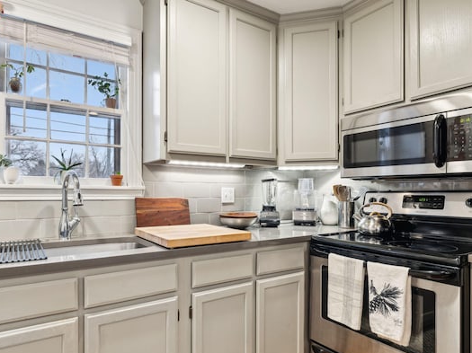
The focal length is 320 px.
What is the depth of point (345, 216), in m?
2.324
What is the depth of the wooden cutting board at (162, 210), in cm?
208.2
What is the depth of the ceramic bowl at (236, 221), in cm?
219.4
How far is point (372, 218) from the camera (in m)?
1.871
